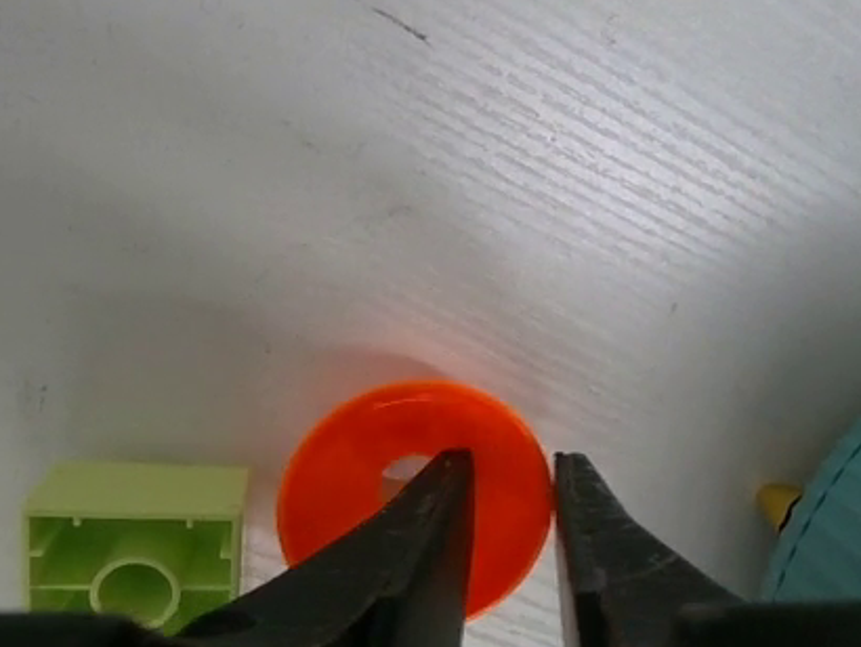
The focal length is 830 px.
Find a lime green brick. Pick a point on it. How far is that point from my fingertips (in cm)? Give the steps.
Where the fingertips would meet: pixel (507, 469), depth ≈ 14.9 cm
Lime green brick: pixel (135, 540), depth ≈ 13.0 cm
Forward = object depth − fingertip depth = 13.0 − 14.9 = -1.9 cm
Right of the fingertips ≈ -5.9 cm
Down from the fingertips ≈ 1.0 cm
Distance = √(forward² + right² + down²) = √((-1.9)² + (-5.9)² + 1.0²) = 6.3 cm
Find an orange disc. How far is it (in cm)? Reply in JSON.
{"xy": [387, 425], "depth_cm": 14.4}
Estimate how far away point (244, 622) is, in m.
0.073
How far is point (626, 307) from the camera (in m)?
0.160
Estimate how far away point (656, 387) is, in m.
0.166
